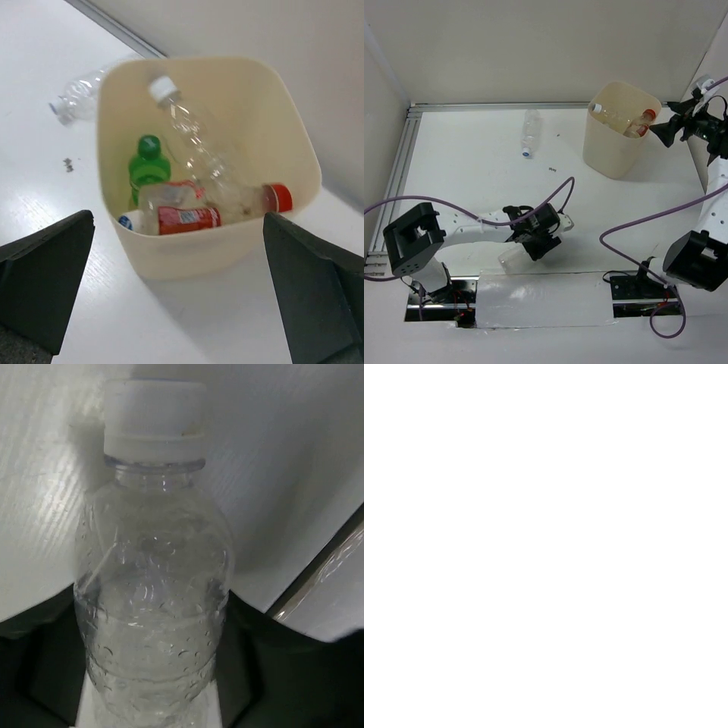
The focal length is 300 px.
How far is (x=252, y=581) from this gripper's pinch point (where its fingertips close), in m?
0.055

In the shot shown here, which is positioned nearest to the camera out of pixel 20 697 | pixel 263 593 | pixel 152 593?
pixel 20 697

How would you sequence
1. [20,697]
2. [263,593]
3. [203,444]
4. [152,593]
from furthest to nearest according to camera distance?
[263,593] > [203,444] > [152,593] > [20,697]

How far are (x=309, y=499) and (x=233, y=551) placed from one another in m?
0.043

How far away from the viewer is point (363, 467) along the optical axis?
139mm

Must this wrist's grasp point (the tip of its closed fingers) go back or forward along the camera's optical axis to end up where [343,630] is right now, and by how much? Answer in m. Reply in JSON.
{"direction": "forward", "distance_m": 0.036}

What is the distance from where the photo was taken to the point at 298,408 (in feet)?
0.407

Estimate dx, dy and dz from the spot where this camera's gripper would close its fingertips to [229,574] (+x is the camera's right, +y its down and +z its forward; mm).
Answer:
(40, -3, 12)

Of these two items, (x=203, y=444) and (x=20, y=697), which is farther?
(x=203, y=444)

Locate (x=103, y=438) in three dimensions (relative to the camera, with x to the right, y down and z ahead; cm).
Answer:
(-3.3, -4.5, 12.2)

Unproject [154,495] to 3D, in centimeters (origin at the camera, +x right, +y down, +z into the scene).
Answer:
(-1.1, -2.0, 12.0)

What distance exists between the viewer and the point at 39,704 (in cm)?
7.7

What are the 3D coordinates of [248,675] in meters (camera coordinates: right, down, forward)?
(0.016, 0.031, 0.072)

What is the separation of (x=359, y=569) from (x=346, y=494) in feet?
0.146

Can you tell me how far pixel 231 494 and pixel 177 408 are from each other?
4.6 centimetres

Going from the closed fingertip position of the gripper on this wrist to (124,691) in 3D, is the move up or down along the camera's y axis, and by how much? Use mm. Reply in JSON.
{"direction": "down", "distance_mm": 39}

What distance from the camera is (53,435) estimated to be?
0.120 m

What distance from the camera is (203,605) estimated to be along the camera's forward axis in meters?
0.113

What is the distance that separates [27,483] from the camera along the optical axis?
0.128m

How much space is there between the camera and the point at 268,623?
8.8 centimetres

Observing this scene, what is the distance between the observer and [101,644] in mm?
108

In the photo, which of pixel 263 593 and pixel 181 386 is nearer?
pixel 181 386

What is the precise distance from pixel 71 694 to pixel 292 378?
5.72 inches

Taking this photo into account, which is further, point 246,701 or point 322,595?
point 322,595

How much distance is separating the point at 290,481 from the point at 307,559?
46mm

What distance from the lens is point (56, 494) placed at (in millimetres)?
132
